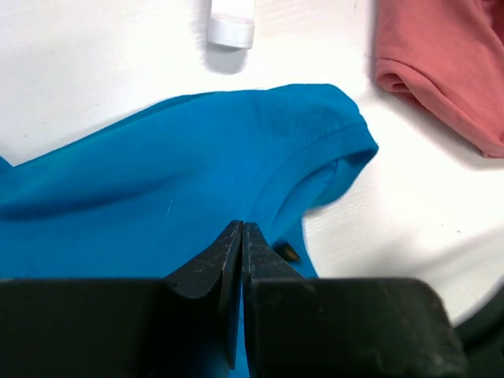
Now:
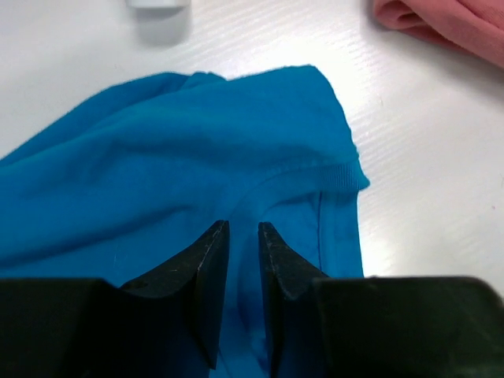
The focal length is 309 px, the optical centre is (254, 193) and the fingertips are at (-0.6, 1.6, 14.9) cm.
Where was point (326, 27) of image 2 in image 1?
[341, 80]
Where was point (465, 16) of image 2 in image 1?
[435, 92]
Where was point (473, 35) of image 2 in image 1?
[439, 106]
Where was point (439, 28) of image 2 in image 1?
[418, 97]
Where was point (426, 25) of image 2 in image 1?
[410, 93]
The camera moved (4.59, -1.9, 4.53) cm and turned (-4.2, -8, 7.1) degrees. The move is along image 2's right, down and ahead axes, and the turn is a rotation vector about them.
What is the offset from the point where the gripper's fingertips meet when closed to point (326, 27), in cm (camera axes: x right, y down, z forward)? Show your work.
Match in image 1: (341, 80)
Lens distortion: small
With the camera's turn undone = (341, 80) rotated by (4.2, 8, -7.1) degrees = (376, 34)
Disparity in x = 376 - 326 = 50 px
Pixels from centre = 376 - 254 = 122 px
Depth = (focal length · move right - pixels from centre · move ahead) / disparity = (309 · 4.59 - 122 · 4.53) / 50 = (1418.31 - 552.66) / 50 = 865.65 / 50 = 17.3 cm
Right of the camera = (x - centre x) · depth / focal length = (326 - 254) · 17.3 / 309 = 4.0 cm
Down from the camera = (y - centre y) · depth / focal length = (27 - 193) · 17.3 / 309 = -9.3 cm
Offset = (right, down, depth) - fingertips = (4.0, -9.3, 17.3) - (-0.6, 1.6, 14.9) = (4.6, -10.9, 2.4) cm
Between the fingers? no
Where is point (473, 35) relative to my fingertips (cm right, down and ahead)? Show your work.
Match in image 1: (439, 106)
Lens distortion: small
With the camera's turn undone = (439, 106) rotated by (4.2, 8, -7.1) degrees = (494, 42)
Disparity in x = 494 - 473 = 21 px
Pixels from centre = 494 - 254 = 240 px
Depth = (focal length · move right - pixels from centre · move ahead) / disparity = (309 · 4.59 - 240 · 4.53) / 21 = (1418.31 - 1087.2) / 21 = 331.11 / 21 = 15.8 cm
Right of the camera ≈ 11.4 cm
Down from the camera ≈ -8.2 cm
Offset = (right, down, depth) - fingertips = (11.4, -8.2, 15.8) - (-0.6, 1.6, 14.9) = (12.0, -9.8, 0.9) cm
Between the fingers? no
